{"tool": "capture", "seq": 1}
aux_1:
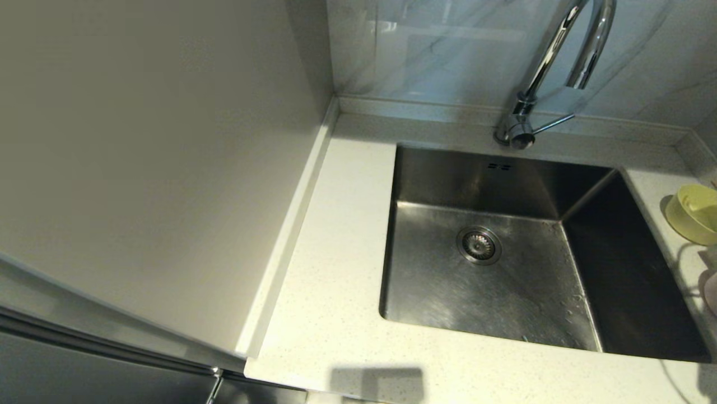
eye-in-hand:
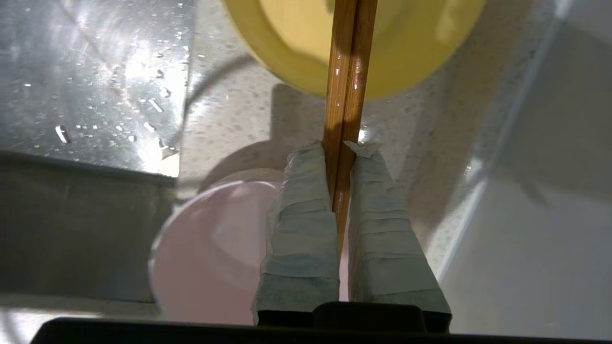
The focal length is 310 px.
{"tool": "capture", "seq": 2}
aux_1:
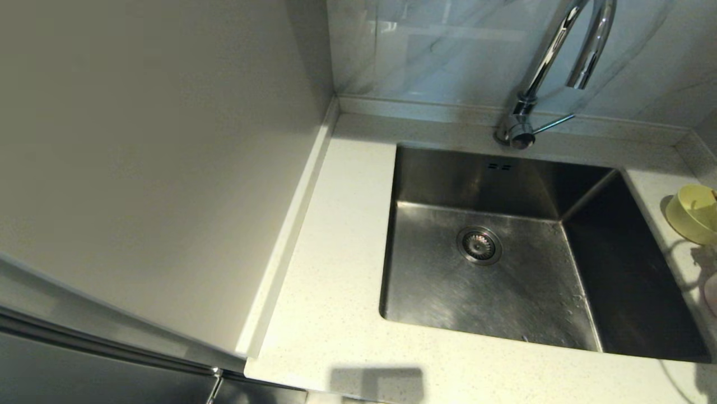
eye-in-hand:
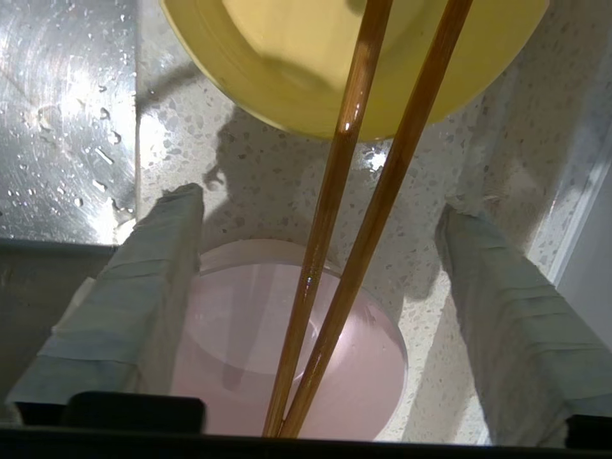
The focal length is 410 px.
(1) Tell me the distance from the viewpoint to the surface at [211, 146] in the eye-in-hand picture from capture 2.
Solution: About 0.179 metres from the camera.
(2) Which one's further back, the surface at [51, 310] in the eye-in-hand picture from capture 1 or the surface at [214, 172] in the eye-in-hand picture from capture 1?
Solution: That's the surface at [51, 310] in the eye-in-hand picture from capture 1.
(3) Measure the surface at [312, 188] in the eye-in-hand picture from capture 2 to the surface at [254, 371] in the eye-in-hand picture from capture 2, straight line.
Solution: Roughly 0.102 metres in a straight line.
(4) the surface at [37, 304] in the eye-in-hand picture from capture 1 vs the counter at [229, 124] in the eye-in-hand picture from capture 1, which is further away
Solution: the surface at [37, 304] in the eye-in-hand picture from capture 1
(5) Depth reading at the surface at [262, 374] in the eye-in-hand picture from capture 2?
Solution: The surface at [262, 374] in the eye-in-hand picture from capture 2 sits about 0.215 metres away.
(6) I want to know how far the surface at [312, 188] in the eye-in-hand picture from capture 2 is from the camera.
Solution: Roughly 0.186 metres.
